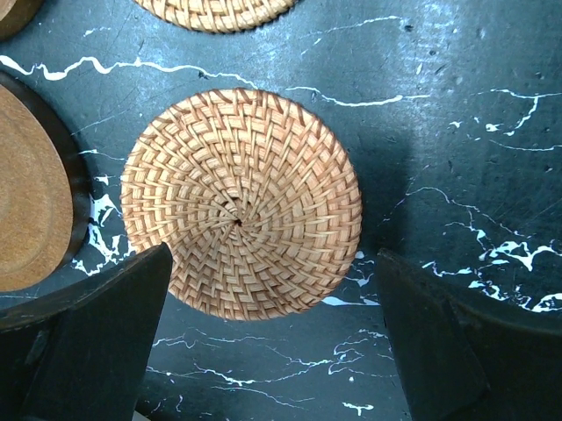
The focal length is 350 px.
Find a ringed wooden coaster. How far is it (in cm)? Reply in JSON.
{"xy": [44, 179], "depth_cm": 15.0}
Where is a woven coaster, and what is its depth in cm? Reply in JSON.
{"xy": [239, 179], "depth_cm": 14.5}
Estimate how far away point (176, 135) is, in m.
0.14
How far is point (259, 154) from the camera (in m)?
0.14
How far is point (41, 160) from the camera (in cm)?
14.4
